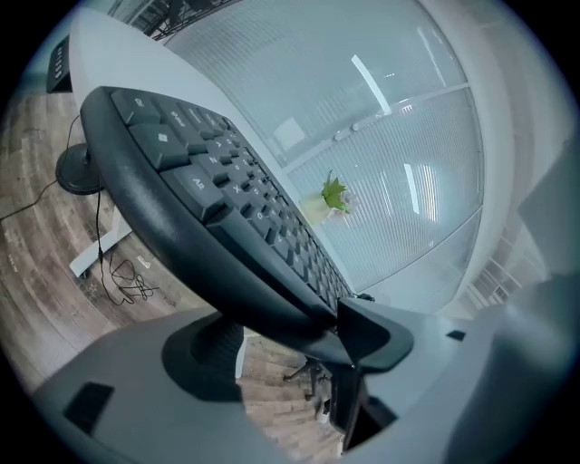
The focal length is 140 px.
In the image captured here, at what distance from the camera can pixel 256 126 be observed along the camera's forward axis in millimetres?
480

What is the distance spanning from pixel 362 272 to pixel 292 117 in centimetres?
101.3

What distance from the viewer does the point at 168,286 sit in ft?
1.74

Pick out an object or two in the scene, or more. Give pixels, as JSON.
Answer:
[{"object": "black plastic keyboard", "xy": [226, 207]}]

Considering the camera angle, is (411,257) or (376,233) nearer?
(376,233)

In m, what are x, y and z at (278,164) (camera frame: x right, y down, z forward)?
(-0.048, -0.300, 0.558)

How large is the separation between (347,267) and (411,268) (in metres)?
0.63

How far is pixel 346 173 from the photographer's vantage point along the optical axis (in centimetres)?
58.4

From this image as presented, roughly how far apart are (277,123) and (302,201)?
37.0cm

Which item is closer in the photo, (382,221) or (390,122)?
(390,122)

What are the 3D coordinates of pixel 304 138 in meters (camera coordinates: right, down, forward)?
(0.064, -0.403, 0.510)

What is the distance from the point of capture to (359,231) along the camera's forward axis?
738 millimetres

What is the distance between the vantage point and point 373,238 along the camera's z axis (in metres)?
0.76

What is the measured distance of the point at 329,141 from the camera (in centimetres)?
50.1

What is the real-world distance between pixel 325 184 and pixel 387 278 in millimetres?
1013

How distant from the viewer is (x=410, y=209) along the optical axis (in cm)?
66.5

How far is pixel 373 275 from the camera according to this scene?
0.92m

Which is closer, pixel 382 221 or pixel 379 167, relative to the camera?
pixel 379 167
